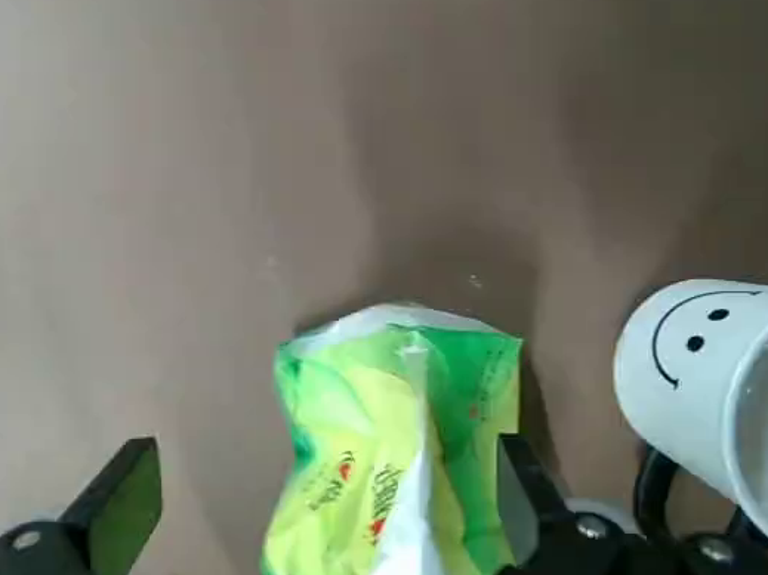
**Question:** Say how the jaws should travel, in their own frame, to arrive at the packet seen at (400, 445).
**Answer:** 0.8 inches to the right, 0.8 inches down and 1.5 inches forward

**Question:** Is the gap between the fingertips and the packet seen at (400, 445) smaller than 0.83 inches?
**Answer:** No

